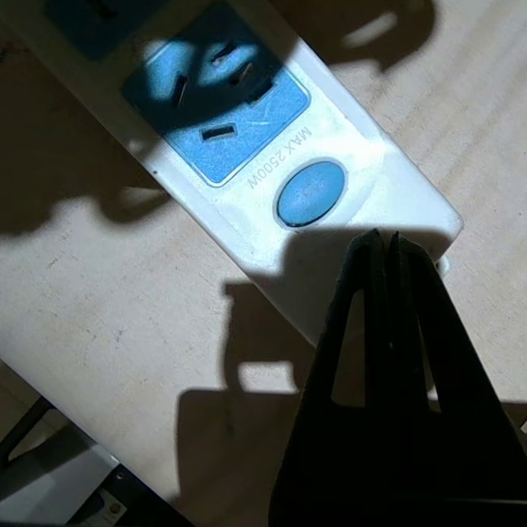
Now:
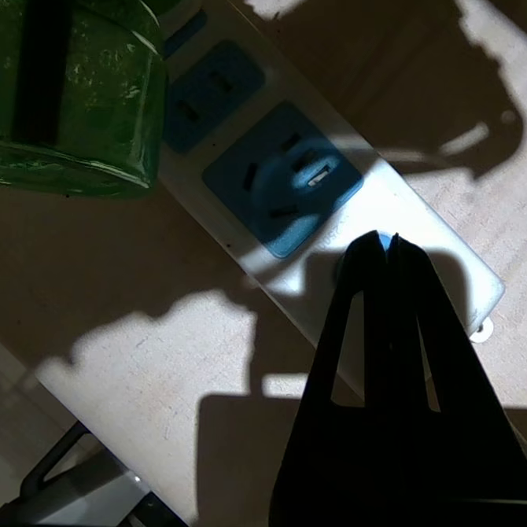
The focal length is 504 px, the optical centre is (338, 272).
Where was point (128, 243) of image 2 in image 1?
[35, 154]
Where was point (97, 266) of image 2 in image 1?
[2, 180]
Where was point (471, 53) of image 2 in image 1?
out of view
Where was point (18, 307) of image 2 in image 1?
out of view
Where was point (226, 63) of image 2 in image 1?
out of view
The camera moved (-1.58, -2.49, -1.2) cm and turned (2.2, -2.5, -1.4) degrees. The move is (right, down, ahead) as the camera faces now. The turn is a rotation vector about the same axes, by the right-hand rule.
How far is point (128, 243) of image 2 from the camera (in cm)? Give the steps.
Match in image 1: (35, 154)
Lens distortion: small
With the camera's turn undone = (35, 154) rotated by (-2.2, 2.5, 1.4) degrees = (69, 170)
Shift in y = 170 − 243 = -73 px
Pixels from centre = 170 − 272 = -102 px
Depth = (focal length × move down − pixels from centre × move ahead) ÷ shift = (504 × (-2.49) − (-102) × (-1.2)) ÷ (-73) = (-1254.96 − 122.4) ÷ (-73) = -1377.36 ÷ (-73) = 18.9 cm
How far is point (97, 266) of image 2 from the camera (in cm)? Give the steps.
Match in image 1: (2, 180)
Lens distortion: small
With the camera's turn undone = (2, 180) rotated by (-2.2, 2.5, 1.4) degrees = (37, 194)
Shift in y = 194 − 266 = -72 px
Pixels from centre = 194 − 272 = -78 px
Depth = (focal length × move down − pixels from centre × move ahead) ÷ shift = (504 × (-2.49) − (-78) × (-1.2)) ÷ (-72) = (-1254.96 − 93.6) ÷ (-72) = -1348.56 ÷ (-72) = 18.7 cm
